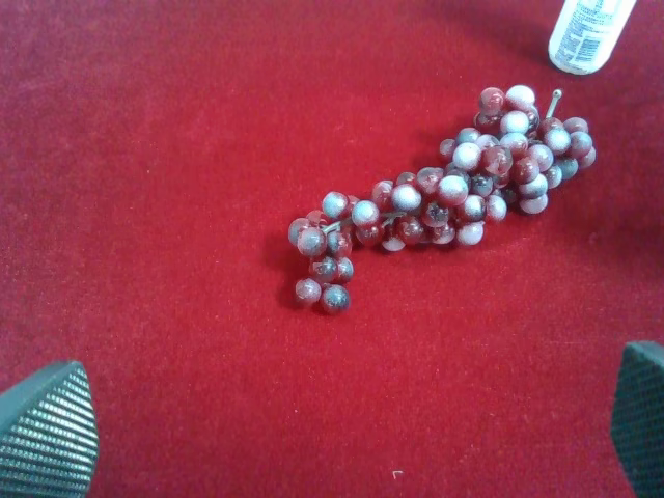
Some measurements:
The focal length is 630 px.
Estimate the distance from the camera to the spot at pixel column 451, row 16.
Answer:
~58.0 cm.
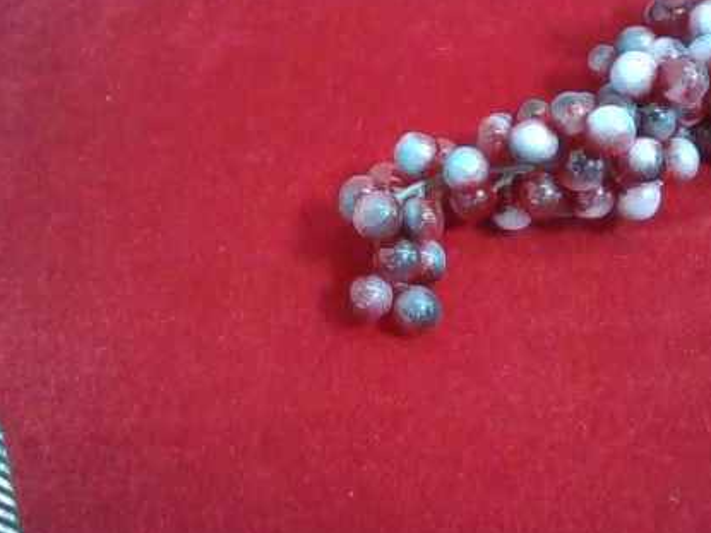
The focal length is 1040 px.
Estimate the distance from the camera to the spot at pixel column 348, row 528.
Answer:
~36.7 cm.
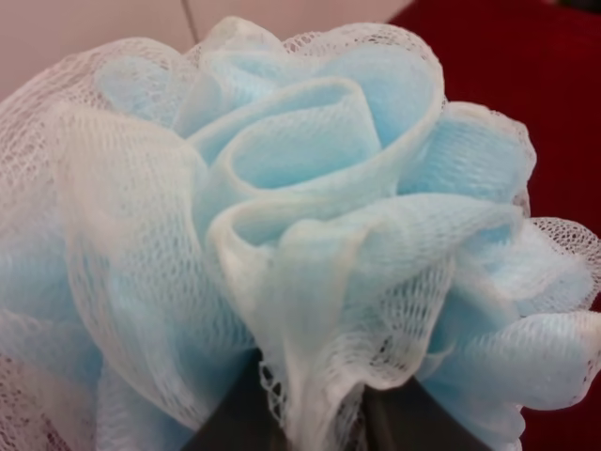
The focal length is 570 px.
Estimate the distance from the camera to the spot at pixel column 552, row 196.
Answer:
~52.0 cm.
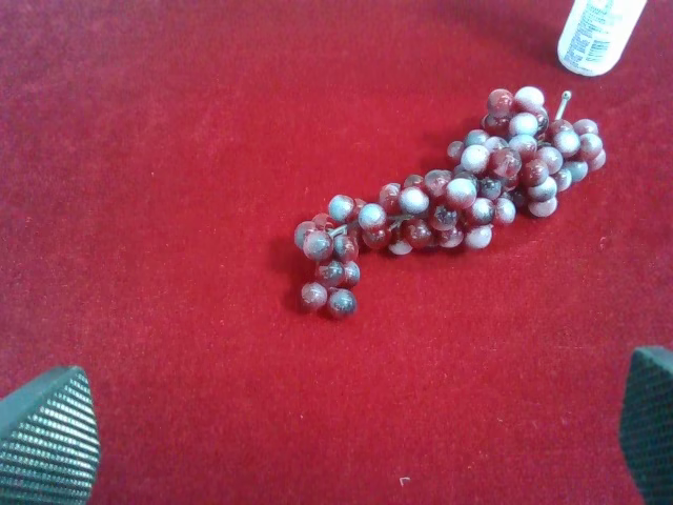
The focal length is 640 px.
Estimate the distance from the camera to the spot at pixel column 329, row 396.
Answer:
~37.7 cm.
